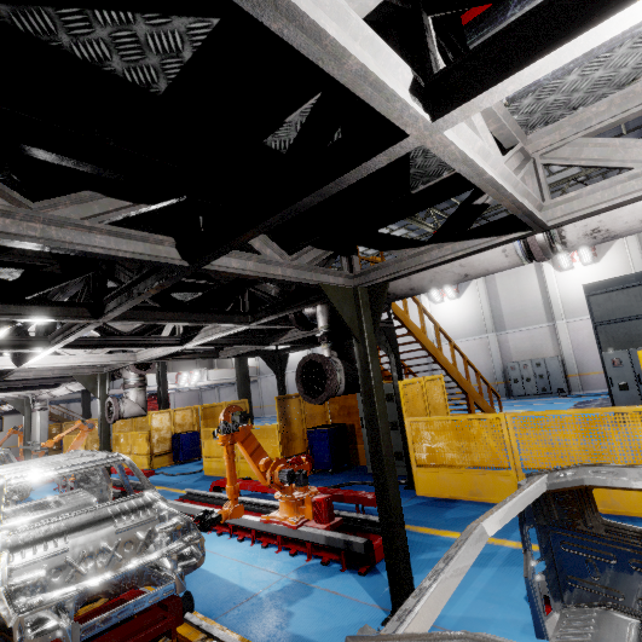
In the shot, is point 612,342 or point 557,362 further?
point 557,362

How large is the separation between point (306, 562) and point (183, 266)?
4594 millimetres

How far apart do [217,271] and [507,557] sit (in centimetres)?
484

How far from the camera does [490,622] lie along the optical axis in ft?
11.8

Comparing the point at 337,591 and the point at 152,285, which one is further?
the point at 337,591

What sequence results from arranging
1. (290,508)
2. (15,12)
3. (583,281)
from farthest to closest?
1. (583,281)
2. (290,508)
3. (15,12)

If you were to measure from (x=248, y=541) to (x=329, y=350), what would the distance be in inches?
156

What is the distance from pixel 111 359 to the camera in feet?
26.5

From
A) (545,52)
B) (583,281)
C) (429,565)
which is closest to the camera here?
(545,52)

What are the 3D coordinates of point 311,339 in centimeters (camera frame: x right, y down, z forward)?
(-23, 46, 962)

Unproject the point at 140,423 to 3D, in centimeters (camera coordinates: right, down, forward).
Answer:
(-894, 513, 1950)

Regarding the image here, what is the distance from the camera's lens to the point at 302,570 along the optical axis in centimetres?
520

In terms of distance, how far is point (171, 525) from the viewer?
441 cm

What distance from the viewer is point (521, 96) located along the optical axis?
213 cm

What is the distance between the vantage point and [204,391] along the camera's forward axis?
156 feet

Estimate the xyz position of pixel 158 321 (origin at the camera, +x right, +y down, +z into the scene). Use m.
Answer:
(-1.96, 0.00, 4.74)

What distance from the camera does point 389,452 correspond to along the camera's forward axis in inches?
158

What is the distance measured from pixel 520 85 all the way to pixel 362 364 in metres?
3.06

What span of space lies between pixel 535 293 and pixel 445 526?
67.3 ft

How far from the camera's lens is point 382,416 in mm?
4056

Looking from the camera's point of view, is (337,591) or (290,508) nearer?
(337,591)

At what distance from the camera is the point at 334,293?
4.03 meters

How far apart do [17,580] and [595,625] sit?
436 centimetres
